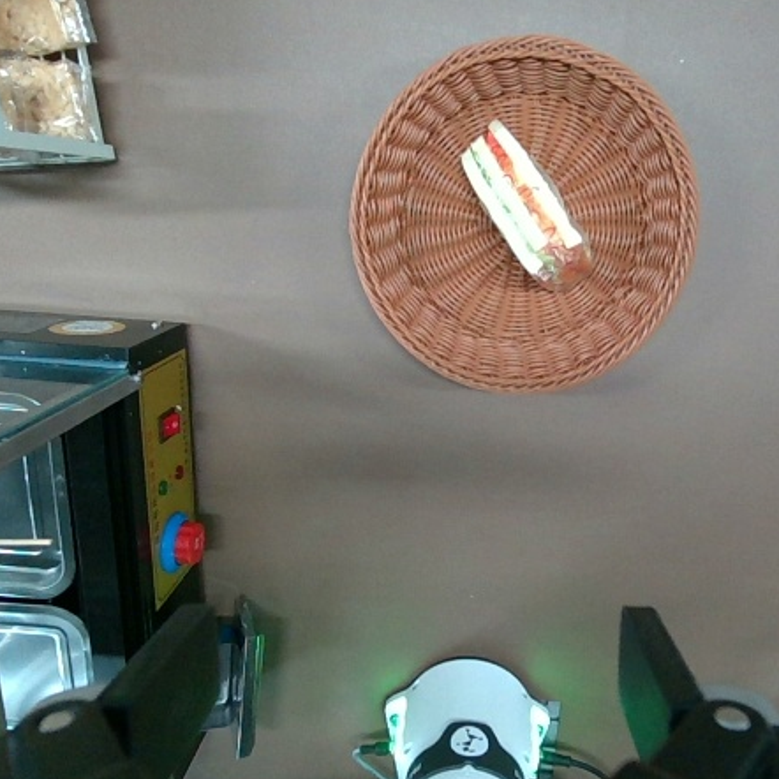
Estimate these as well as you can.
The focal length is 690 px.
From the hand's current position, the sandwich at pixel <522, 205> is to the right.
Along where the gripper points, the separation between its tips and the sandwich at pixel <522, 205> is 39.6 centimetres.
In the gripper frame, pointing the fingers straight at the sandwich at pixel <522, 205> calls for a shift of 5.1 centimetres to the right and 13.9 centimetres up.
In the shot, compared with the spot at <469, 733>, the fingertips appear higher.
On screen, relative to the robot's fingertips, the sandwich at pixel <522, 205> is higher.
